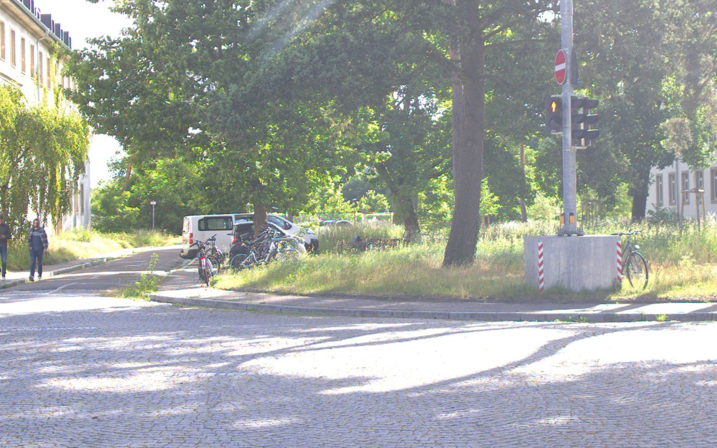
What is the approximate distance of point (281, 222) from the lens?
44775 millimetres

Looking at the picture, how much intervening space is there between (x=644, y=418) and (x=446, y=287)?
14931mm

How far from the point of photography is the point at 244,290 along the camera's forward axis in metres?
29.0

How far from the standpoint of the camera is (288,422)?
10.4 m

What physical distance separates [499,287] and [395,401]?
13.2 metres

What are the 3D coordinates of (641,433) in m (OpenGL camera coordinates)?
(1.98, -1.46, -9.77)

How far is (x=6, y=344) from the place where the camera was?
1716 centimetres

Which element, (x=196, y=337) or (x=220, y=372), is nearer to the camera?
(x=220, y=372)

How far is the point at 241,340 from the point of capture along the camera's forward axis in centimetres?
1700

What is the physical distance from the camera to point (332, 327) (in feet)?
62.6

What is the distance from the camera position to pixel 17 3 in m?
65.0

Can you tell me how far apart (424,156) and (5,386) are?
186 ft

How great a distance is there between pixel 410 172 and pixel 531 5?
37577 millimetres

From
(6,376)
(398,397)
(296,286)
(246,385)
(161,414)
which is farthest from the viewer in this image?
(296,286)

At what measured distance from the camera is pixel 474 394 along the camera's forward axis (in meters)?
11.9

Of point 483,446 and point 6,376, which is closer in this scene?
point 483,446

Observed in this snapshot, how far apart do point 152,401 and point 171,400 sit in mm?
169

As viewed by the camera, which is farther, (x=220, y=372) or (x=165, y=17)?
(x=165, y=17)

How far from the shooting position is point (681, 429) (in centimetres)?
981

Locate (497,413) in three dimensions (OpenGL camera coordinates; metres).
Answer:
(1.07, -1.45, -10.72)

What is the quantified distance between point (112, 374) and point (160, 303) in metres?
13.1

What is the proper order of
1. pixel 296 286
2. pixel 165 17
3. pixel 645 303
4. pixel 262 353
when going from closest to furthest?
1. pixel 262 353
2. pixel 645 303
3. pixel 296 286
4. pixel 165 17

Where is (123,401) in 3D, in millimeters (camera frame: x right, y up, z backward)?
(-1964, -1473, -11638)
